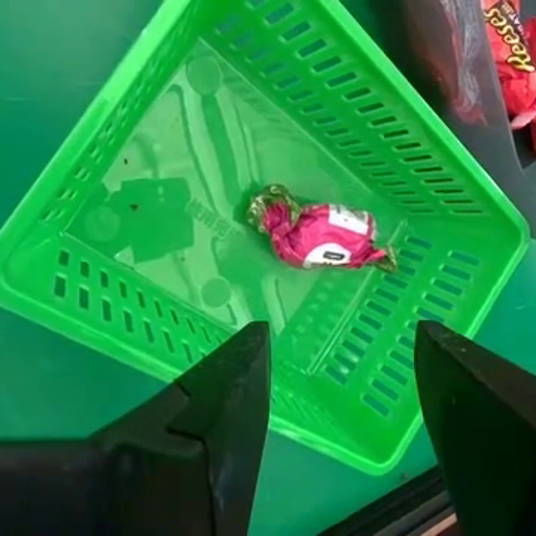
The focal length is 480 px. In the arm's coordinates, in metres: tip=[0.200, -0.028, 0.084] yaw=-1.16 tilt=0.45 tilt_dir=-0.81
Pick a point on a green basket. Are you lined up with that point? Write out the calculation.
Green basket: pixel (122, 268)
Going straight down, the gripper lands at: (226, 270)
Error right in the picture ≈ -0.038 m
Error up in the picture ≈ 0.005 m
Picture right, in the arm's axes = (cos(yaw), sin(yaw)) = (cos(-1.16), sin(-1.16)) = (0.399, -0.917)
Picture up, in the arm's axes = (-sin(yaw), cos(yaw)) = (0.917, 0.399)
Move = error right × picture right + error up × picture up = -0.038 × (0.399, -0.917) + 0.005 × (0.917, 0.399) = (-0.011, 0.037) m
Target = tip + move = (0.200, -0.028) + (-0.011, 0.037) = (0.189, 0.009) m
Length of the move = √((-0.011)² + 0.037²) = 0.039 m
Lined up (within 0.02 m)? 0.039 ≥ 0.02, so no
